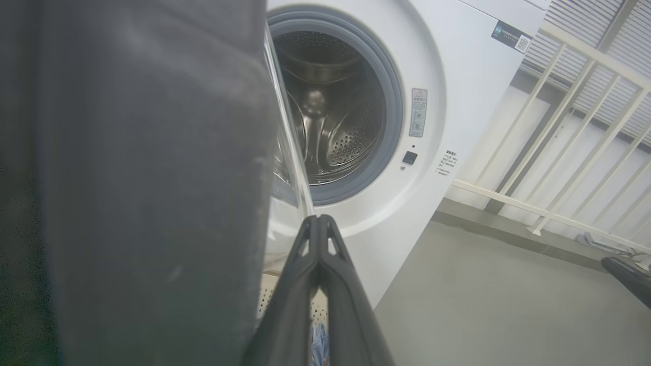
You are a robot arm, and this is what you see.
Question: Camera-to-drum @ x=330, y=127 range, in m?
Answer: 0.732 metres

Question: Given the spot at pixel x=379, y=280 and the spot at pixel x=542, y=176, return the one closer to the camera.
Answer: the spot at pixel x=379, y=280

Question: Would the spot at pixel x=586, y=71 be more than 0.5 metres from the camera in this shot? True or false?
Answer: true

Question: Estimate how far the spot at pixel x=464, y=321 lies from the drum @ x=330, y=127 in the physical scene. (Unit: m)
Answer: 0.705 metres

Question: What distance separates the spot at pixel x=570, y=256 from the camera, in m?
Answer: 1.234 metres

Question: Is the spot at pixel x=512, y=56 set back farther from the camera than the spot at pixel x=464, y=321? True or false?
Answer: false

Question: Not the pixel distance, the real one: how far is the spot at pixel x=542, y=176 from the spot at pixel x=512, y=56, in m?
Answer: 1.240 metres

